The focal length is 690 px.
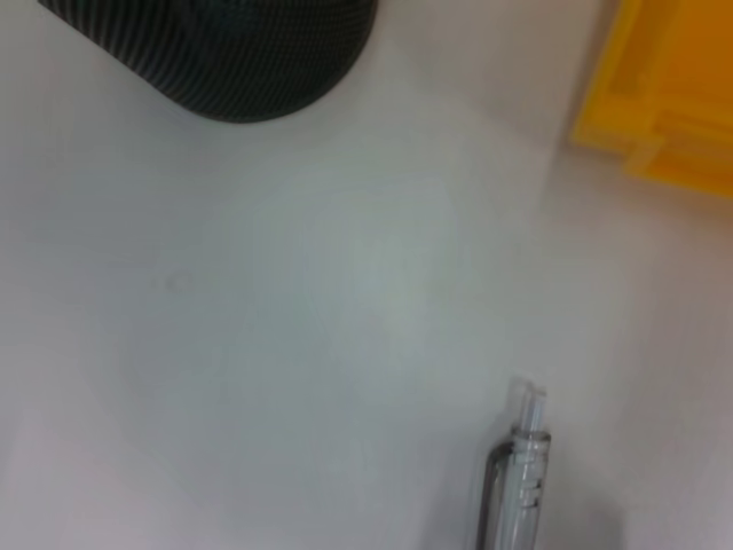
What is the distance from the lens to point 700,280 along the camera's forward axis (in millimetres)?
191

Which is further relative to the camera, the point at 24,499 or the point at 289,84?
the point at 24,499

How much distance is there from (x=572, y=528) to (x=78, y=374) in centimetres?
15.0

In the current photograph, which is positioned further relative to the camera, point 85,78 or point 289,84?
point 85,78

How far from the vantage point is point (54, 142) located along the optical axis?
0.213 metres

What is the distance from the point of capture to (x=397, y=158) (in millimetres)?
201

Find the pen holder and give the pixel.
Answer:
(230,59)

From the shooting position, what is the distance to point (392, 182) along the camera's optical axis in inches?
7.93

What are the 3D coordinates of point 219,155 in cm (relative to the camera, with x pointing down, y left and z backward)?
(-3.6, 4.6, -20.7)

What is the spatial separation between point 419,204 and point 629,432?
8.6 centimetres

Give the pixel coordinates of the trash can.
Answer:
(677,103)

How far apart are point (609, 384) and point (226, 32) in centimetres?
13.4

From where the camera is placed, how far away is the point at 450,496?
0.197m

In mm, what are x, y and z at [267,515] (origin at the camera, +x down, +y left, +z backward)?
(69, 31, -202)

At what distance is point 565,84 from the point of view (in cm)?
19.7

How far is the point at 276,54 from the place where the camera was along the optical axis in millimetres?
167

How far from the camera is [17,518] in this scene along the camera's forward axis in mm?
211

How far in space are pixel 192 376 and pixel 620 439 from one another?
0.123 metres
